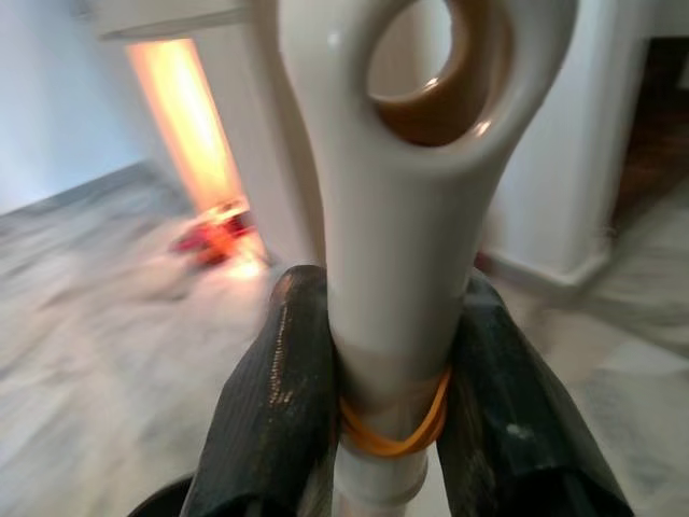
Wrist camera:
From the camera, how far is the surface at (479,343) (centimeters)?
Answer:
It's roughly 6.6 cm from the lens.
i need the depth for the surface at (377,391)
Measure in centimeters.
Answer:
Roughly 6.9 cm.
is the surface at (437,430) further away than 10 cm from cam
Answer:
No.
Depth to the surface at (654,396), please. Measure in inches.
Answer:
The surface at (654,396) sits about 35.2 in away.
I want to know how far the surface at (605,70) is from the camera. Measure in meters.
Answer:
Its depth is about 0.840 m.
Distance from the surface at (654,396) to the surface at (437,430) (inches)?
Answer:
My estimate is 41.5 in.
